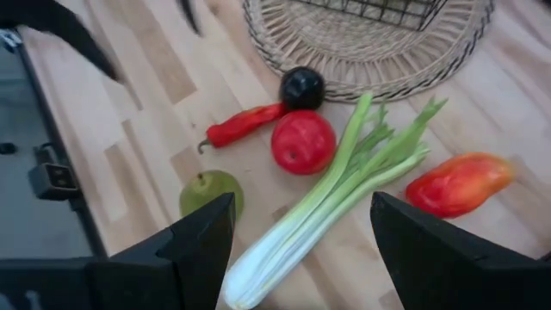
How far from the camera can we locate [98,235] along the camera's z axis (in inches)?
16.07

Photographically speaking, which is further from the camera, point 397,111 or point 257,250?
point 397,111

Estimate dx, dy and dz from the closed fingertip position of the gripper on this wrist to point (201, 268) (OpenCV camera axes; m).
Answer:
(-0.031, 0.011, -0.035)

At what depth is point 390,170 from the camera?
0.348 meters

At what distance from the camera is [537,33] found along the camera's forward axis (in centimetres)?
38.8

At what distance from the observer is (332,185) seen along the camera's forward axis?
13.52 inches

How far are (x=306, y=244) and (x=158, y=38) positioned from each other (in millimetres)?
418

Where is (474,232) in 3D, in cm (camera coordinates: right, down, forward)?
(23.9, 9.5, 33.8)

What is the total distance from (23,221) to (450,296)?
2079mm

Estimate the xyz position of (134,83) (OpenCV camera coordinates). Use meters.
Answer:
(-0.238, -0.118, 0.466)

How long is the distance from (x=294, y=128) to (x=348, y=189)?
99 mm

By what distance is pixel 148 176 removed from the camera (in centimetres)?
42.1

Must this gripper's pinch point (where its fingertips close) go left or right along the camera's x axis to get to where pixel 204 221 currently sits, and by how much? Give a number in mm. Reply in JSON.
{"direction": "left", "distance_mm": 31}

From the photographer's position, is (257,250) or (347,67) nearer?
(257,250)

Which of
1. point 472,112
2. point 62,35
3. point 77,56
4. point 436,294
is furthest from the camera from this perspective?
point 77,56

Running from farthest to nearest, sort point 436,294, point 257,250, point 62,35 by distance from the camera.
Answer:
point 257,250 → point 62,35 → point 436,294

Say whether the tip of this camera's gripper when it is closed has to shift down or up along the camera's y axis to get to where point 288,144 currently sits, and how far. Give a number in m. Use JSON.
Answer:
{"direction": "up", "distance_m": 0.030}

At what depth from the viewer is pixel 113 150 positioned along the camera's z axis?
1.447 ft

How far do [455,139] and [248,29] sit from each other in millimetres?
349

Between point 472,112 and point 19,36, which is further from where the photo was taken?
point 19,36

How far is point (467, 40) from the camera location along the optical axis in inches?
15.58

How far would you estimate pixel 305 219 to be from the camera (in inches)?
13.30

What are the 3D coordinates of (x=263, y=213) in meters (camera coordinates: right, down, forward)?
(-0.019, 0.080, 0.381)

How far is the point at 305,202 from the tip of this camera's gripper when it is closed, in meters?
0.236

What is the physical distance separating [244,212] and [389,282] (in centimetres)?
20.2

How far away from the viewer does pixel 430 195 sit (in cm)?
31.5

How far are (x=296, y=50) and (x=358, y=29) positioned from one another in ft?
0.323
